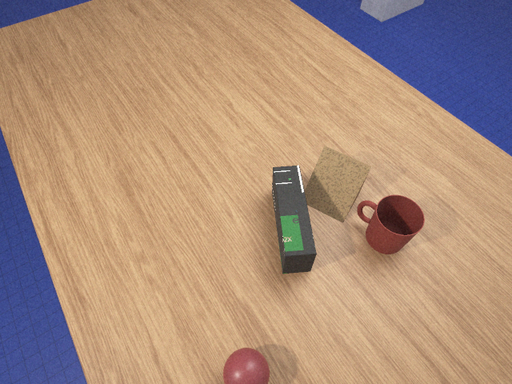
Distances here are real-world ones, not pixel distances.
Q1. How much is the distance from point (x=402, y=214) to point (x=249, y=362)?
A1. 37.0 cm

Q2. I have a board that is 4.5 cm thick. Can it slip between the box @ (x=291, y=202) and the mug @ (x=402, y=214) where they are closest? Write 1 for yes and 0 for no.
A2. 1

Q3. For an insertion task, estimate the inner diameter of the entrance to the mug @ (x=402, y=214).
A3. 7.6 cm

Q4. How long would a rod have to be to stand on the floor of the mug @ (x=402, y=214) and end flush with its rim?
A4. 8.2 cm

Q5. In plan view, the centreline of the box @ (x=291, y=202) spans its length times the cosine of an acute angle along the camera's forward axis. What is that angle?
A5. 4°

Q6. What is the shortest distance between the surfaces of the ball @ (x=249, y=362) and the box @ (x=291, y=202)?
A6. 13.6 cm

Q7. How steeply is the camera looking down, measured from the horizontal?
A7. 56°

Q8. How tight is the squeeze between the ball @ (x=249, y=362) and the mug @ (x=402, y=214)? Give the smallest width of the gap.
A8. 27.4 cm

